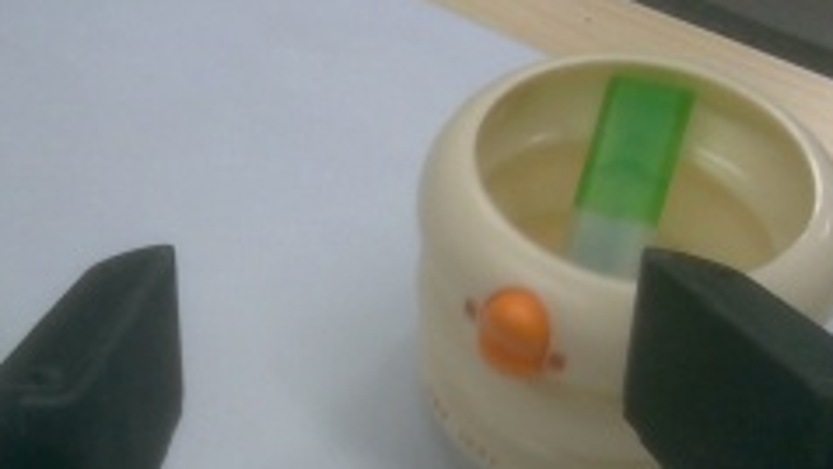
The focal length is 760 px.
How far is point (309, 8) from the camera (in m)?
0.409
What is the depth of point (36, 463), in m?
0.067
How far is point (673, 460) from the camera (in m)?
0.091
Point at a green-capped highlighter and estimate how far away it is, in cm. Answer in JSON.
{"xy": [628, 176], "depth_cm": 20.5}
